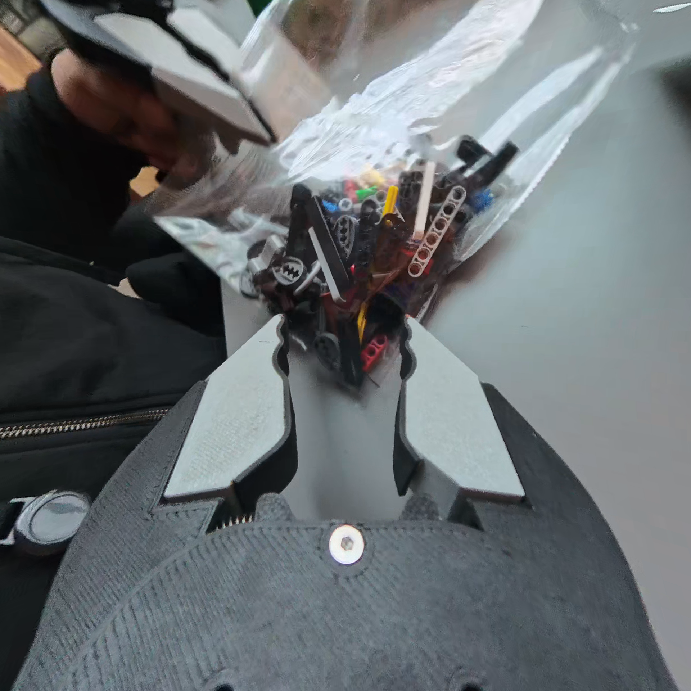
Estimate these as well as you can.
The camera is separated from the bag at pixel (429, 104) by 206 millimeters.
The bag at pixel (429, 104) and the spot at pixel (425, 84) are 23 millimeters apart.
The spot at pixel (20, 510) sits 141 millimeters from the camera.
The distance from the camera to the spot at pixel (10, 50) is 525 millimeters.
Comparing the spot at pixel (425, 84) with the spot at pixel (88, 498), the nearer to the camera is the spot at pixel (88, 498).
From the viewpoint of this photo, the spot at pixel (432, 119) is 201 millimeters away.
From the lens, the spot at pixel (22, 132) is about 221 millimeters away.
